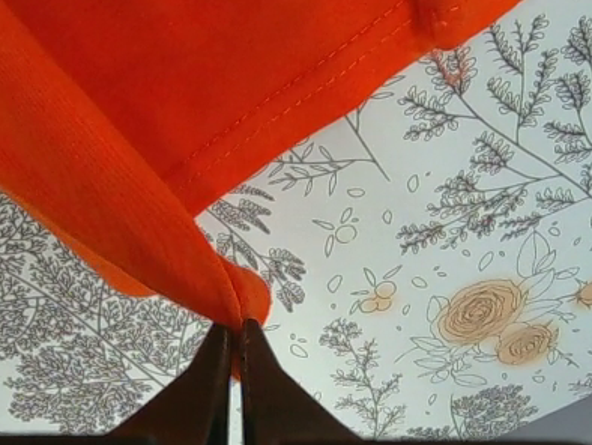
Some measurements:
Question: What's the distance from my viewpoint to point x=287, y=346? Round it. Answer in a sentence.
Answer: Point x=287, y=346 sits about 10 in away.

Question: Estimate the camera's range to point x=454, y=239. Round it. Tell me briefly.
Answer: Around 9 in.

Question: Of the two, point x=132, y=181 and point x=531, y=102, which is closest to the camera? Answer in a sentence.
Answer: Point x=132, y=181 sits closer.

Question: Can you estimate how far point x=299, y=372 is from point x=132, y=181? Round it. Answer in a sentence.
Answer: It comes to 6 in.

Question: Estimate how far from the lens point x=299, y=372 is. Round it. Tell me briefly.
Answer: Roughly 10 in from the viewpoint.

